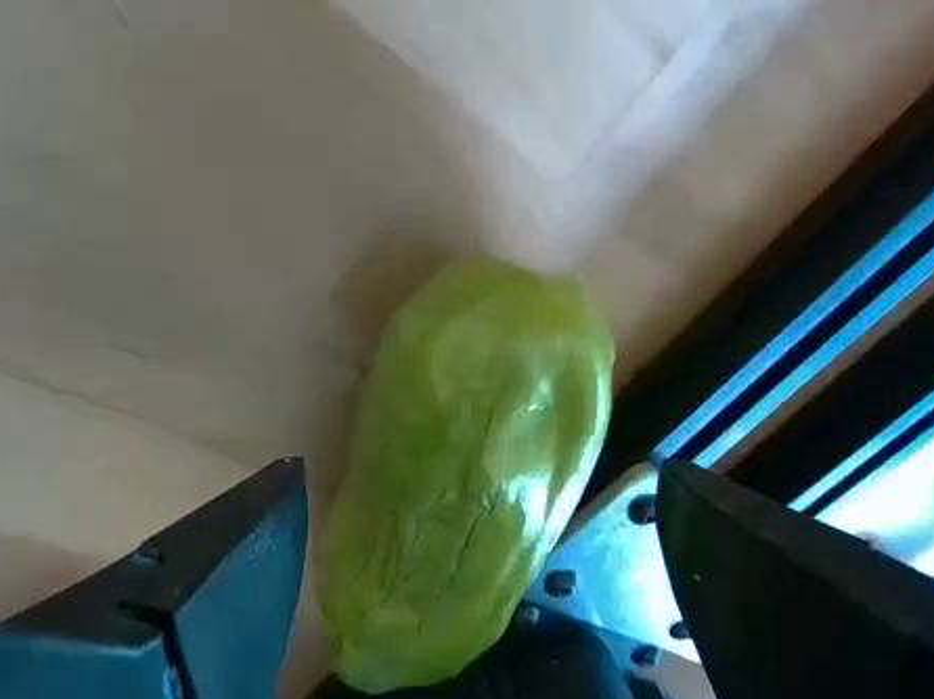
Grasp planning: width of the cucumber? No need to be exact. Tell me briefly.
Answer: The cucumber is roughly 4 centimetres across.
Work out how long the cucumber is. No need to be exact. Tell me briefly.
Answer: The estimated length of the cucumber is 8 centimetres.
